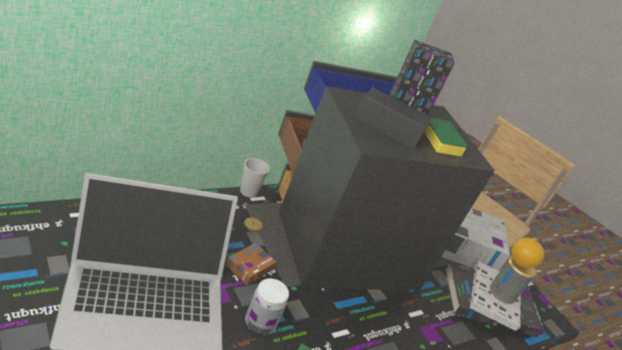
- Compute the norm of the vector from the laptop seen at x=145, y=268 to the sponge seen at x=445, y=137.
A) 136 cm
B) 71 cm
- B)
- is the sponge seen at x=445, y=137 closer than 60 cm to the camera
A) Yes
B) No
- B)
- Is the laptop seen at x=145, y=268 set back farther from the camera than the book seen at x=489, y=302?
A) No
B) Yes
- A)
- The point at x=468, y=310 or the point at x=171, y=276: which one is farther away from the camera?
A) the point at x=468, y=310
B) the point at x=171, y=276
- A)
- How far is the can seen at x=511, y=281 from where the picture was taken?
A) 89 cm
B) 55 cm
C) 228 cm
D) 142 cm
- D)
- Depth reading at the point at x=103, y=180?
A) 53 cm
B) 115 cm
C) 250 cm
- B)
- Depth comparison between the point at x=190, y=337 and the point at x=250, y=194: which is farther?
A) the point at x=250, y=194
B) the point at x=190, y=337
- A)
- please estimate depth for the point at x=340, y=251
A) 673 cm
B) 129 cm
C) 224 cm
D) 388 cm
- B)
